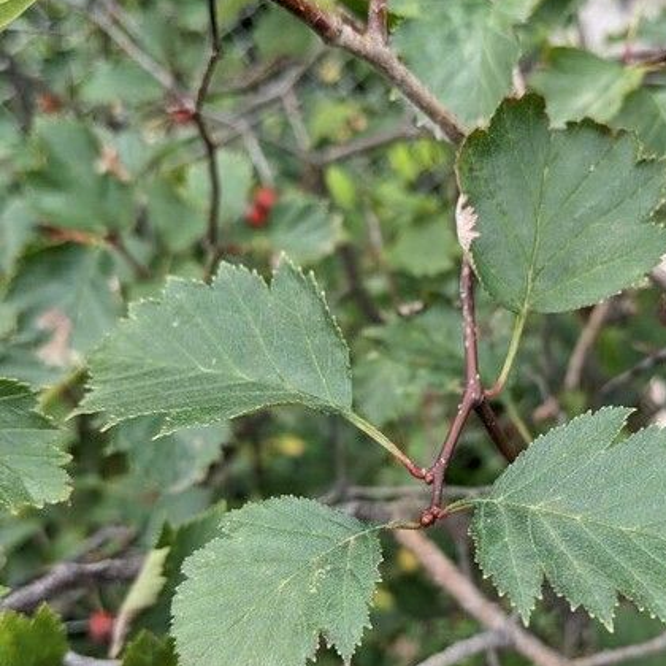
(1) distance camera the small branch fork at 465,405
[A] 13 cm
[B] 6 cm
[C] 29 cm
Solution: [C]
